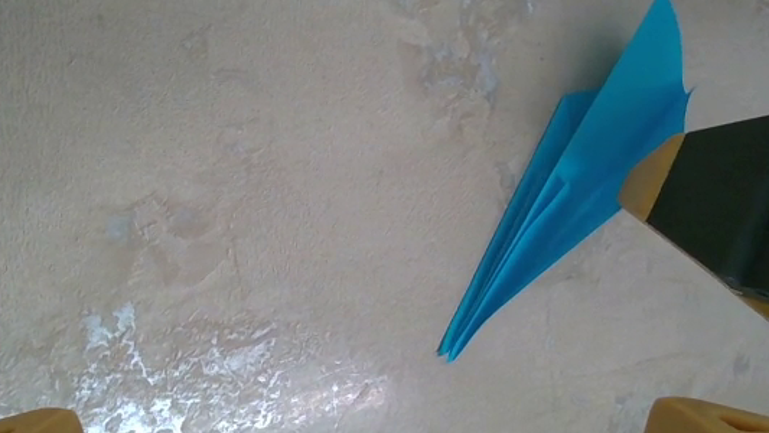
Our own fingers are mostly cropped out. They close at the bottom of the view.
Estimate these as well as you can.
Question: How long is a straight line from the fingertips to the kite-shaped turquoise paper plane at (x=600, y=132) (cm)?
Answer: Around 22.6 centimetres.

